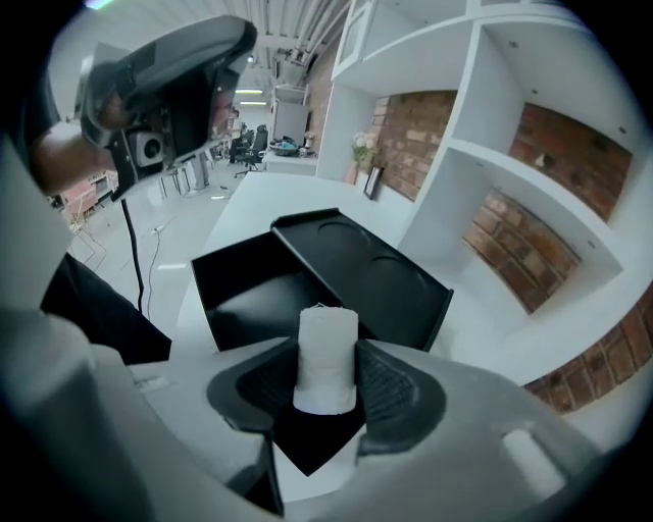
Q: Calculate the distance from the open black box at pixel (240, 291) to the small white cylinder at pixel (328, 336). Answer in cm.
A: They're about 17.1 centimeters apart.
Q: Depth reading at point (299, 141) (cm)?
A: About 209.5 centimeters.
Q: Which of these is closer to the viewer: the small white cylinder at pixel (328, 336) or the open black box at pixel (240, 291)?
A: Should be the small white cylinder.
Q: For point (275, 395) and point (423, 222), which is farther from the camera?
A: Point (423, 222) sits farther back.
